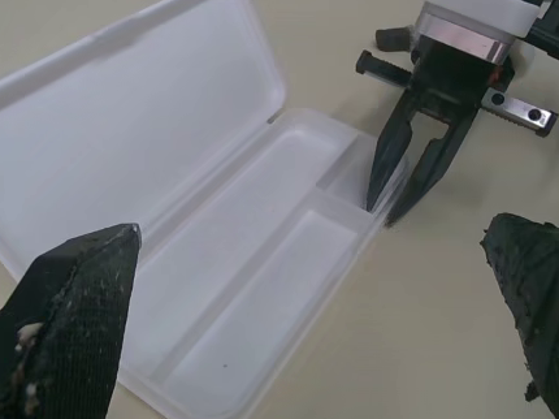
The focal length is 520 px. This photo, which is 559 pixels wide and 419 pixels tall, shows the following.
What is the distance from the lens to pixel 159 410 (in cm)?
21.3

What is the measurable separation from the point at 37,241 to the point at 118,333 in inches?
5.89

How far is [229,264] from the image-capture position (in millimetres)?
258

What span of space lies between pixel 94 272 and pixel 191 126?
21.3 cm

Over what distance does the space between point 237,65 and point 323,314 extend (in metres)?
0.154

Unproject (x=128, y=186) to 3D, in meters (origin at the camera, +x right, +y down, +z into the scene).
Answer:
(-0.075, -0.011, 0.252)

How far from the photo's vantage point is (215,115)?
295mm

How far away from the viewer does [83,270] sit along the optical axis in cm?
7.5

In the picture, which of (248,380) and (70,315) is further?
(248,380)

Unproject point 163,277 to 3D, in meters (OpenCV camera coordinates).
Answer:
(-0.056, 0.033, 0.250)

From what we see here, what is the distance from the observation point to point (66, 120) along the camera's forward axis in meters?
0.230

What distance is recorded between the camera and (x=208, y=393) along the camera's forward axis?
219mm

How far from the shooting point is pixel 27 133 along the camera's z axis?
0.715 feet

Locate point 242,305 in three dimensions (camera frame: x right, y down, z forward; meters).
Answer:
(-0.018, 0.046, 0.249)

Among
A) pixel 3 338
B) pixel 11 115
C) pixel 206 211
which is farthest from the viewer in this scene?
pixel 206 211

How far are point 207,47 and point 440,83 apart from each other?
0.132 meters

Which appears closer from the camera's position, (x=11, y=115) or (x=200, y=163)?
(x=11, y=115)

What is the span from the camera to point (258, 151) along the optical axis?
31.2cm

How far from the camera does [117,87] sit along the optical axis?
248 millimetres

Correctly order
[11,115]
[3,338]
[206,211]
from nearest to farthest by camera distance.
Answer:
[3,338] → [11,115] → [206,211]

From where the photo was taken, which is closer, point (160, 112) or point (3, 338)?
point (3, 338)

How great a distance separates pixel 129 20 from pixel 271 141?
111 mm
